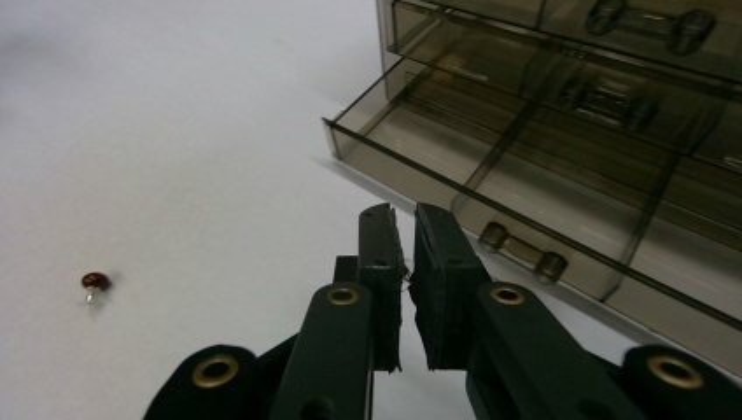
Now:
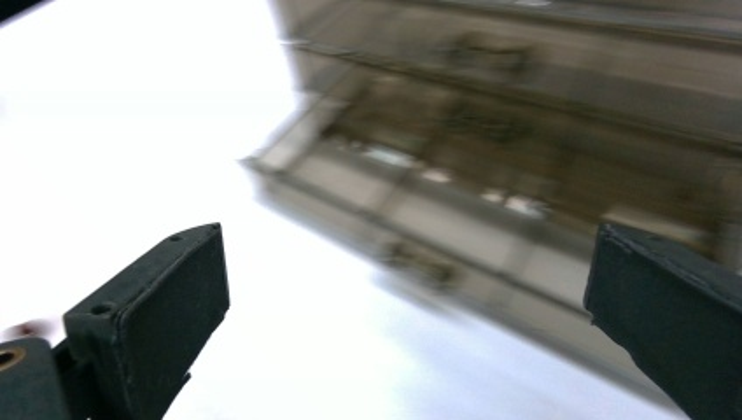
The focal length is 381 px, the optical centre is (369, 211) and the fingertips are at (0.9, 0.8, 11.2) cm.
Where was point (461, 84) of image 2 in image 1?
[593, 52]
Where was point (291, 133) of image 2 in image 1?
[366, 97]
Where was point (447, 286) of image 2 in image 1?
[551, 273]
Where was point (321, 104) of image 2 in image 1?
[396, 68]
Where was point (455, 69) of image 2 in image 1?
[591, 34]
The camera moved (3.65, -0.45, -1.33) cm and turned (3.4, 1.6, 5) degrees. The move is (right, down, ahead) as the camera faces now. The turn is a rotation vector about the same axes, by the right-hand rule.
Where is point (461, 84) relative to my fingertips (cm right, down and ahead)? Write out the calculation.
Match in image 1: (593, 52)
Lens distortion: small
Corrected for the turn = (593, 52) rotated by (-3.4, -1.6, -5) degrees = (561, 63)
Parallax in x = 561 - 461 = 100 px
Pixels from centre = 561 - 369 = 192 px
Depth = (focal length * move right - pixels from centre * move ahead) / parallax = (381 * 3.65 - 192 * (-1.33)) / 100 = (1390.65 - (-255.36)) / 100 = 1646.01 / 100 = 16.5 cm
Right of the camera = (x - centre x) * depth / focal length = (461 - 369) * 16.5 / 381 = 4.0 cm
Down from the camera = (y - centre y) * depth / focal length = (84 - 211) * 16.5 / 381 = -5.5 cm
Offset = (right, down, depth) - fingertips = (4.0, -5.5, 16.5) - (0.9, 0.8, 11.2) = (3.1, -6.3, 5.3) cm
Between the fingers? no
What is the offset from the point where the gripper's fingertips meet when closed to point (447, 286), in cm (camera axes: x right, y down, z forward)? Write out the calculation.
Match in image 1: (551, 273)
Lens distortion: small
Corrected for the turn = (551, 273) rotated by (-3.4, -1.6, -5) degrees = (546, 280)
Parallax in x = 546 - 447 = 99 px
Pixels from centre = 546 - 369 = 177 px
Depth = (focal length * move right - pixels from centre * move ahead) / parallax = (381 * 3.65 - 177 * (-1.33)) / 99 = (1390.65 - (-235.41)) / 99 = 1626.06 / 99 = 16.4 cm
Right of the camera = (x - centre x) * depth / focal length = (447 - 369) * 16.4 / 381 = 3.4 cm
Down from the camera = (y - centre y) * depth / focal length = (286 - 211) * 16.4 / 381 = 3.2 cm
Offset = (right, down, depth) - fingertips = (3.4, 3.2, 16.4) - (0.9, 0.8, 11.2) = (2.5, 2.4, 5.2) cm
Between the fingers? no
